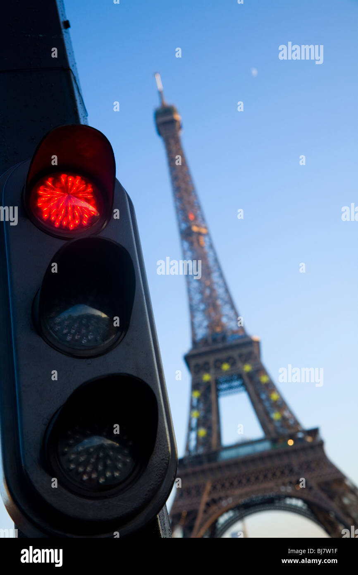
- I'm wondering whether the red lens located at (66, 202) is less wide than 60 mm.
- No.
- Now determine: the red lens located at (66, 202) or the lower lamp lens located at (96, 457), which is farther from the camera?
- The red lens.
- Do you know how wide the lower lamp lens located at (96, 457) is (millimetres)? Roughly is fine.
- 97 mm.
